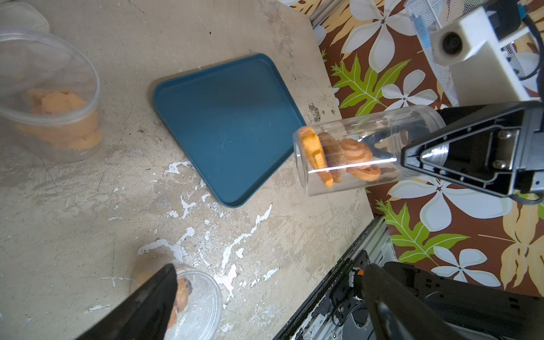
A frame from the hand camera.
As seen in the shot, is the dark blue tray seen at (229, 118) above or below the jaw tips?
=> above
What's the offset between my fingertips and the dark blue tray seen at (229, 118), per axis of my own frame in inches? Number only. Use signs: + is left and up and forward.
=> [3.1, 0.2, 11.9]
